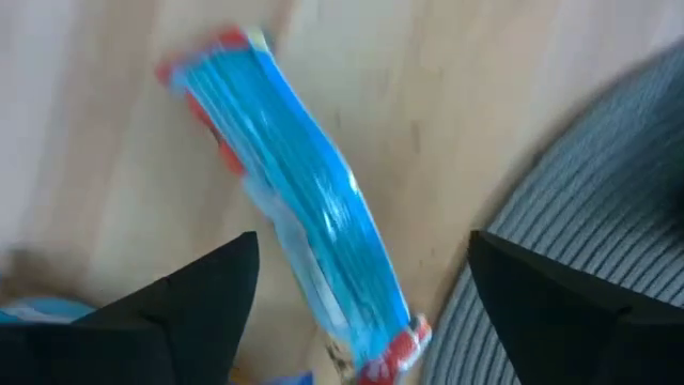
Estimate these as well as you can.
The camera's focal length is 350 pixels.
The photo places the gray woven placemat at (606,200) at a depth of 13.0 cm.
